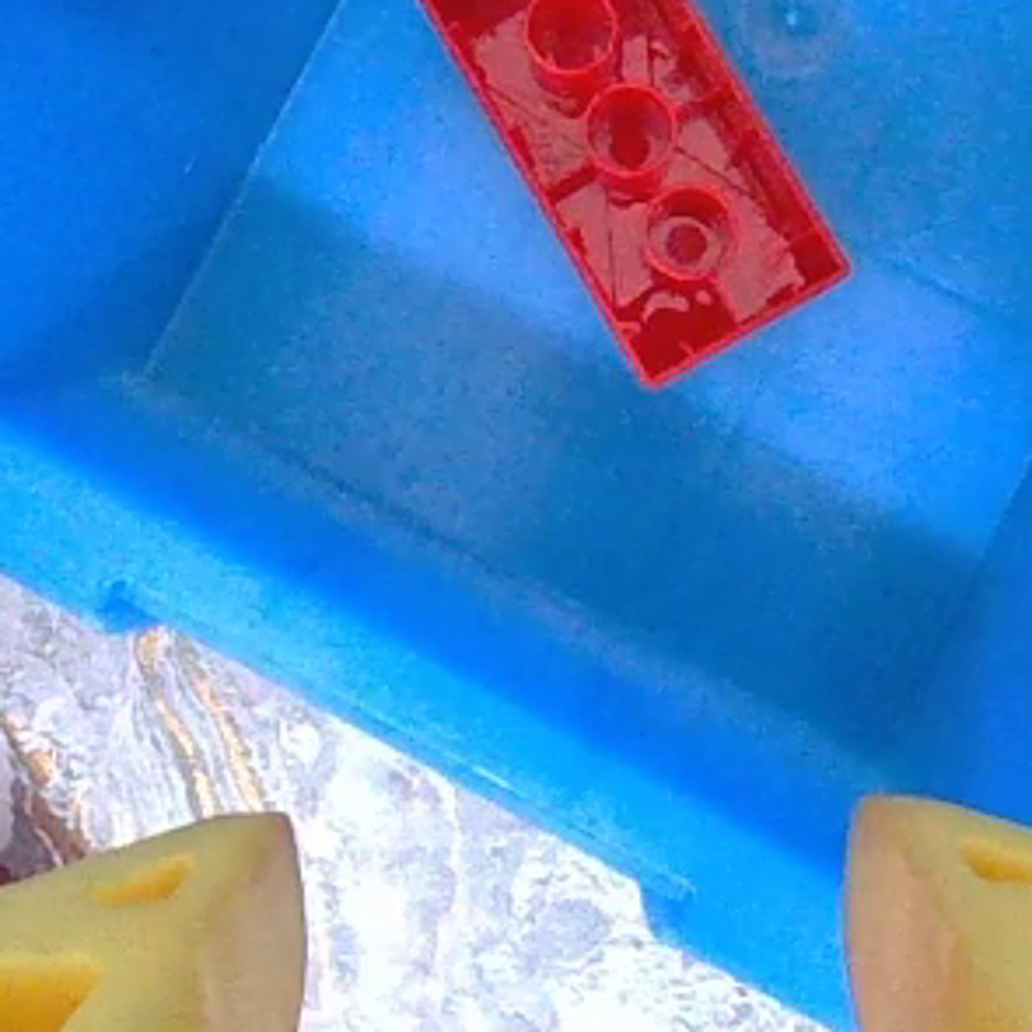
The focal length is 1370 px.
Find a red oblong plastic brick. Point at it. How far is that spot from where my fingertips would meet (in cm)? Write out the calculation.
Where the fingertips would meet: at (576, 872), depth ≈ 9.3 cm
Red oblong plastic brick: at (620, 110), depth ≈ 18.7 cm
Forward = object depth - fingertip depth = 18.7 - 9.3 = 9.4 cm
Right of the fingertips ≈ 0.7 cm
Down from the fingertips ≈ -6.9 cm
Straight-line distance = √(forward² + right² + down²) = √(9.4² + 0.7² + (-6.9)²) = 11.7 cm
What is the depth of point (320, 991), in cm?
20.9
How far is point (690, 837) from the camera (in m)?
0.15
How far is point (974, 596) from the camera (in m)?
0.20
